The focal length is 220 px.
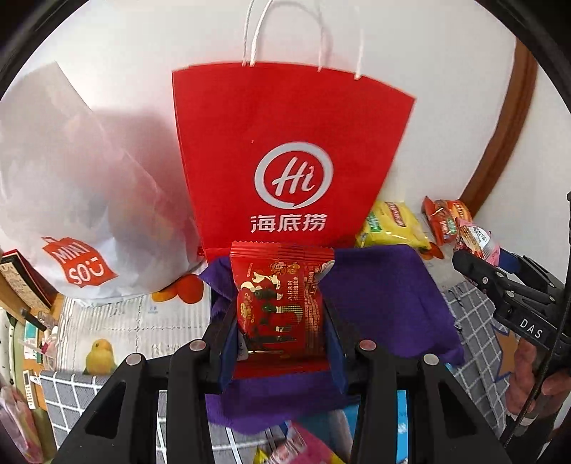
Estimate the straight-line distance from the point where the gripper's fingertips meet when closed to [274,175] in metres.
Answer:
0.139

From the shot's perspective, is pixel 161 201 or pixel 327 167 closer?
pixel 327 167

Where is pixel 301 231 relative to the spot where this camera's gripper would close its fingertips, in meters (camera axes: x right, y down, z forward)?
(0.027, -0.056, 0.154)

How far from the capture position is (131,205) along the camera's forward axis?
18.7 centimetres

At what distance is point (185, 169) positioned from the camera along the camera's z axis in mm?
188

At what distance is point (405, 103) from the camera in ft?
0.517

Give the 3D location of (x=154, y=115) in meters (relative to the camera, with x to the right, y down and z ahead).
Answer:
(-0.162, -0.168, 0.207)

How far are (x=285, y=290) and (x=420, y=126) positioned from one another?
40.4 cm

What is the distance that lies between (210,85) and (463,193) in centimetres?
68.3

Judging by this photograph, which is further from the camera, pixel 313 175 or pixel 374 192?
pixel 374 192

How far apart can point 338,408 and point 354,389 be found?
154 millimetres

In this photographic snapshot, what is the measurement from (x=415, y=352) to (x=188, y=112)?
0.383 meters

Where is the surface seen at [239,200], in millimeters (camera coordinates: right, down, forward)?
(-45, -52, 233)

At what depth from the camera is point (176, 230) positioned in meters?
0.263

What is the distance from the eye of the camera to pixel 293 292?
10.2 centimetres

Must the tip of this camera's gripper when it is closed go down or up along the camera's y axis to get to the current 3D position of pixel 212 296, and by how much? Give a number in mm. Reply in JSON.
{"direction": "down", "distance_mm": 24}

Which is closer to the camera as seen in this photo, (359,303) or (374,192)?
(374,192)

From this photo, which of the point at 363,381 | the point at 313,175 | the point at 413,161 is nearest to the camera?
the point at 363,381

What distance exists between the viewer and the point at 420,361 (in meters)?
0.062

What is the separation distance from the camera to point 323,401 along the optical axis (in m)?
0.183

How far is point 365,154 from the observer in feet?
0.677

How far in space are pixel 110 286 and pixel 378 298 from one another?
375 mm

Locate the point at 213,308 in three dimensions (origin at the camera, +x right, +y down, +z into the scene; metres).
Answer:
(-0.079, 0.070, 0.239)

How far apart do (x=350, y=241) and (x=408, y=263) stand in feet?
0.389

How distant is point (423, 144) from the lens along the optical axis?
1.089ft

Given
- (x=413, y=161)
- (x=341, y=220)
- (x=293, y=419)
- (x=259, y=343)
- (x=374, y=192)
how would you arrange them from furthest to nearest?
(x=413, y=161) → (x=341, y=220) → (x=374, y=192) → (x=293, y=419) → (x=259, y=343)

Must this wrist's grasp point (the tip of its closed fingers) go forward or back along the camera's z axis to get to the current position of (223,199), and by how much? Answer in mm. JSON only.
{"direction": "forward", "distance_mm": 96}
